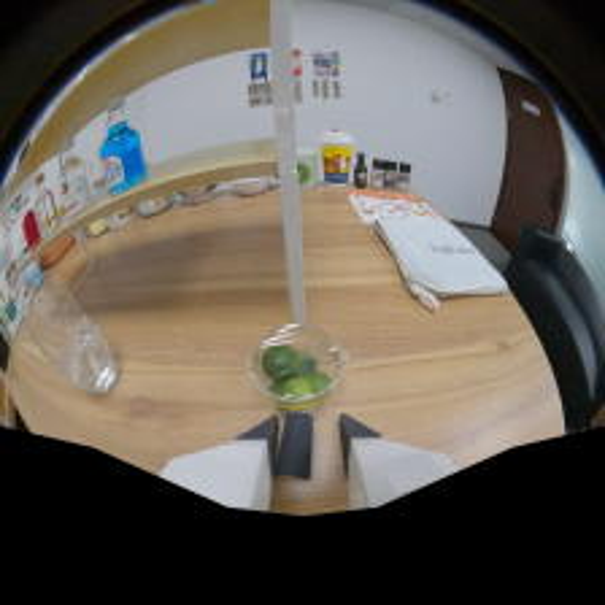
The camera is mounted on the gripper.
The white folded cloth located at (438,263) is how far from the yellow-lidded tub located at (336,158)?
approx. 36.9cm
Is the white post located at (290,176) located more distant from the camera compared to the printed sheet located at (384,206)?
nope
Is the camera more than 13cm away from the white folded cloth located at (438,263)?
yep
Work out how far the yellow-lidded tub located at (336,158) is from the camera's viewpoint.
approx. 47.8cm
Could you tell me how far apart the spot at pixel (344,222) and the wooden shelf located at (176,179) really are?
approx. 32.6cm
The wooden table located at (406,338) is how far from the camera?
approx. 22.1cm
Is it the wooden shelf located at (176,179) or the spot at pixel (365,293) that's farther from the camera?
the spot at pixel (365,293)
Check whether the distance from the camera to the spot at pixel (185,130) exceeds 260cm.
nope
